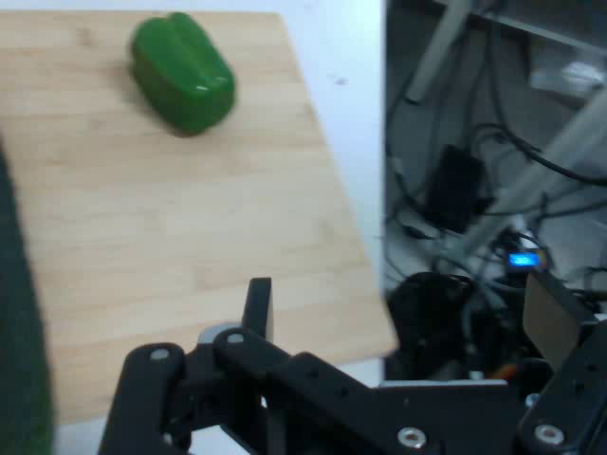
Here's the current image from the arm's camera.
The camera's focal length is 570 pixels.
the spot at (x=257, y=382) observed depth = 0.122 m
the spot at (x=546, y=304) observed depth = 0.167 m
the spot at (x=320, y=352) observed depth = 0.420 m
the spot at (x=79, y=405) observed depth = 0.362 m
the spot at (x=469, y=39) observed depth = 1.810 m
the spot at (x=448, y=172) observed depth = 1.352 m
